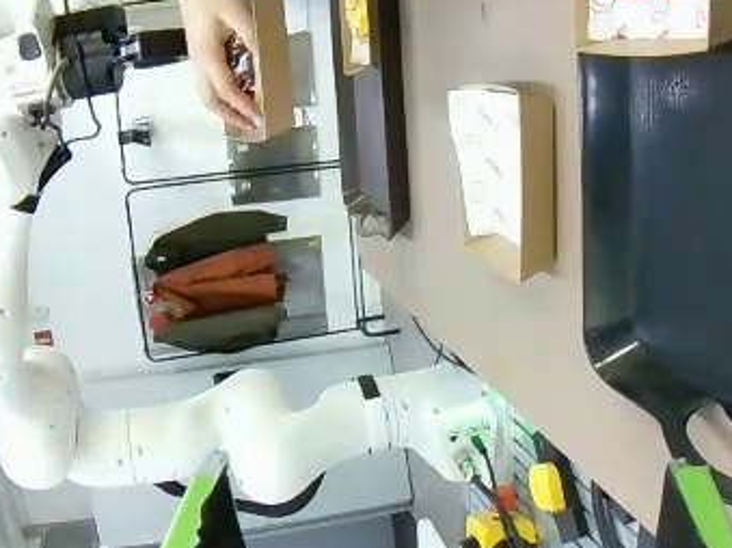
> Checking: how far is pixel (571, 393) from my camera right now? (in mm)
583 mm.
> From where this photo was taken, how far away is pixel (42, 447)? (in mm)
It's roughly 894 mm from the lens.
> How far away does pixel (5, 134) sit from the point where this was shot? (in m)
Pixel (5, 134) sits about 0.729 m away.
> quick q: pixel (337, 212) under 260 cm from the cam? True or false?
false
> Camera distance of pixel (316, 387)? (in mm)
About 4577 mm.
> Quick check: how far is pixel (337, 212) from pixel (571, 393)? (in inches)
I get 151.9 in.
